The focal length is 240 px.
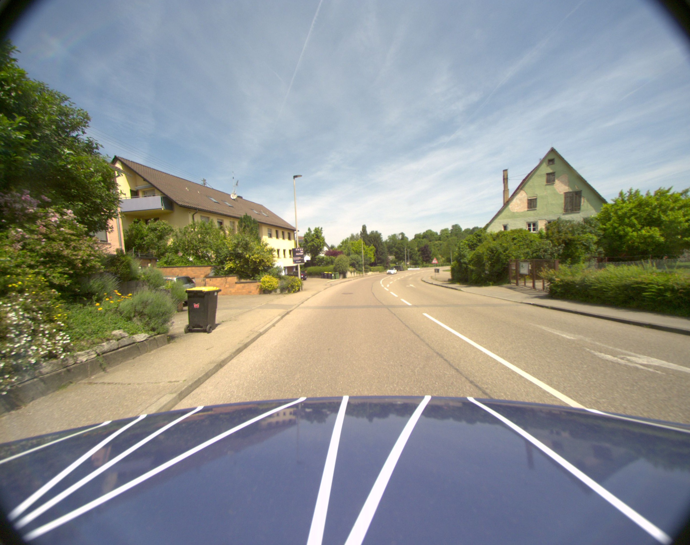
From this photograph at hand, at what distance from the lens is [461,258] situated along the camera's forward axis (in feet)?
75.1

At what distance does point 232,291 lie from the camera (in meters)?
16.2

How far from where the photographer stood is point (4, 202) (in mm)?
3892

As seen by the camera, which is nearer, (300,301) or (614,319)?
(614,319)

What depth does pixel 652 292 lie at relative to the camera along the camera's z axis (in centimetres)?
690

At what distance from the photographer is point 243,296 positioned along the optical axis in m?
16.0

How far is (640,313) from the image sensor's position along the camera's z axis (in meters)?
7.11

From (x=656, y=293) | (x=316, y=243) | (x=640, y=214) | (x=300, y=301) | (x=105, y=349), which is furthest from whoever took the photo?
(x=316, y=243)

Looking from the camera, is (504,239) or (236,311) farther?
(504,239)

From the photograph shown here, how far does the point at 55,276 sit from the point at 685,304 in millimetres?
13825

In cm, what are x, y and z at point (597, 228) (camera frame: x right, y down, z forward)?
(1684, -310, 1623)

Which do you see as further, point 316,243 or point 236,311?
point 316,243

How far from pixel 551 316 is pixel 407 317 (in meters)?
4.59

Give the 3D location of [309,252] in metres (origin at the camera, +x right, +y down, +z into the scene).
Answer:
(-6.29, -3.83, 41.26)

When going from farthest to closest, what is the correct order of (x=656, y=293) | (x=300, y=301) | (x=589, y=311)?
(x=300, y=301) → (x=589, y=311) → (x=656, y=293)

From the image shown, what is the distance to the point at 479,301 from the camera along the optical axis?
39.6ft

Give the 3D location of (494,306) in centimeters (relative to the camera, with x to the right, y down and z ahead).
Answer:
(630, 134, 1031)

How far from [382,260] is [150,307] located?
209 ft

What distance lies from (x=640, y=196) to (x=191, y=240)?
31.7 m

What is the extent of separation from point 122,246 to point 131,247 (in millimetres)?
2072

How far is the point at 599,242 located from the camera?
18.1 meters

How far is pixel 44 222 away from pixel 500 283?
824 inches

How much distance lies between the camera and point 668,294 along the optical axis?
21.5ft
